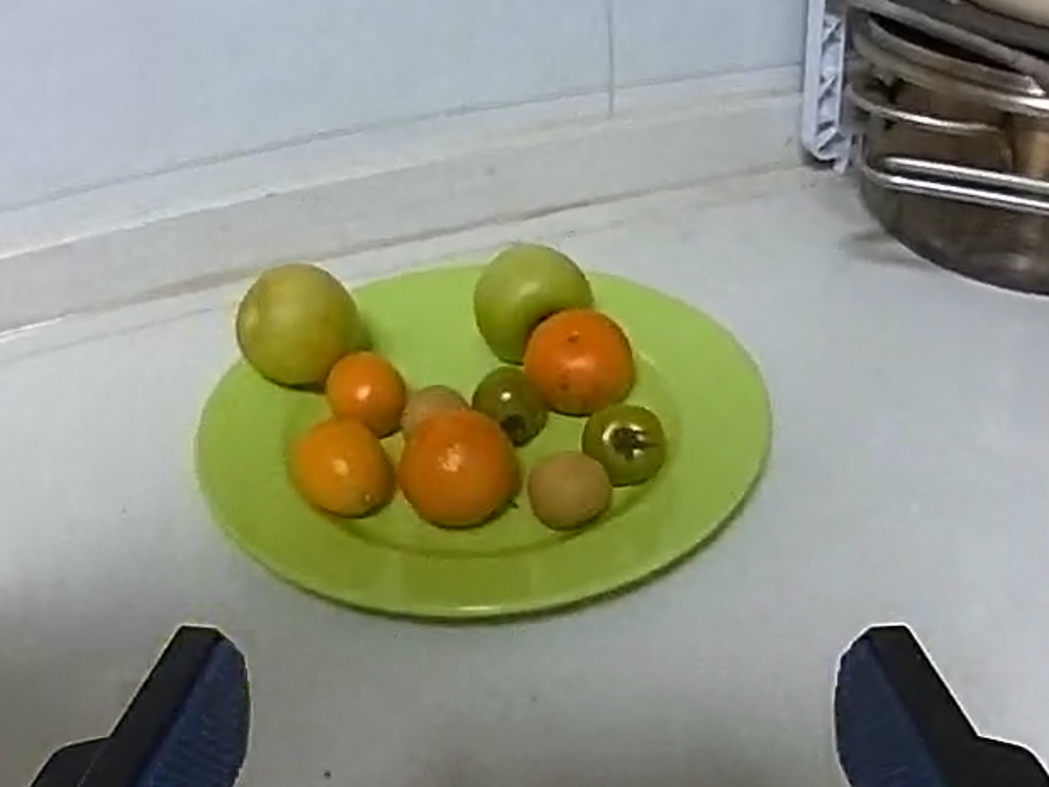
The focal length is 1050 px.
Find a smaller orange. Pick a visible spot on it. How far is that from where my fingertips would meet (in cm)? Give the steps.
Where the fingertips would meet: pixel (552, 642), depth ~ 12.9 cm
Smaller orange: pixel (578, 363), depth ~ 40.5 cm
Forward = object depth - fingertip depth = 40.5 - 12.9 = 27.6 cm
Right of the fingertips ~ 1.3 cm
Down from the fingertips ~ -3.3 cm
Distance = sqrt(forward**2 + right**2 + down**2) = sqrt(27.6**2 + 1.3**2 + (-3.3)**2) = 27.8 cm
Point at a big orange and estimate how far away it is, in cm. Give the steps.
Pixel: (456, 472)
Edges: (422, 423), (492, 516)
Apparent span = sqrt((492 - 422)**2 + (516 - 423)**2) = 116 px
Actual span ~ 4.1 cm
Distance from the camera = focal length * actual span / apparent span = 1050 * 4.1 / 116 = 37.1 cm
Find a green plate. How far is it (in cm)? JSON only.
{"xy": [390, 563], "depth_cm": 34.4}
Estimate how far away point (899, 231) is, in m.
0.549
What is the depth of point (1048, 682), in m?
0.295
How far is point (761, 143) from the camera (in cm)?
62.9
